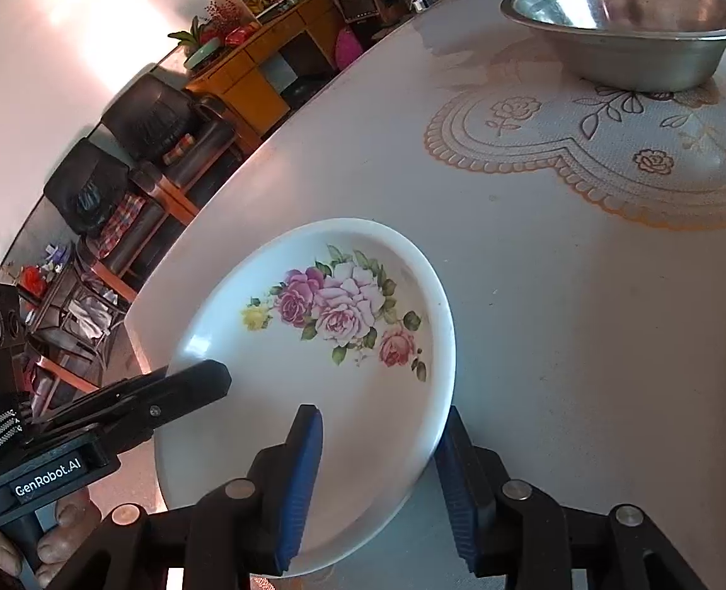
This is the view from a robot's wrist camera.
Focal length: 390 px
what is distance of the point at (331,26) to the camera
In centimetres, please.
238.2 cm.
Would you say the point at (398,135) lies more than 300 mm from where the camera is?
No.
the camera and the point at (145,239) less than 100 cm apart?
No.
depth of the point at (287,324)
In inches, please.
7.2 in.
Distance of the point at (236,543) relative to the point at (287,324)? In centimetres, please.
12.9 cm.
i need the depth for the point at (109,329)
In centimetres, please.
231.4 cm.
